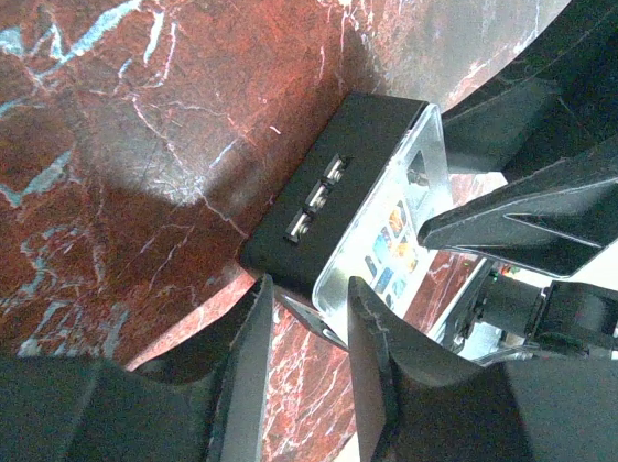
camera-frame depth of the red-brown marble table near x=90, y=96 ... 94 mm
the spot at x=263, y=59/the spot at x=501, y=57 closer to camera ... The spot at x=263, y=59
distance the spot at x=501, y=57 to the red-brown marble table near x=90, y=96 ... 319 mm
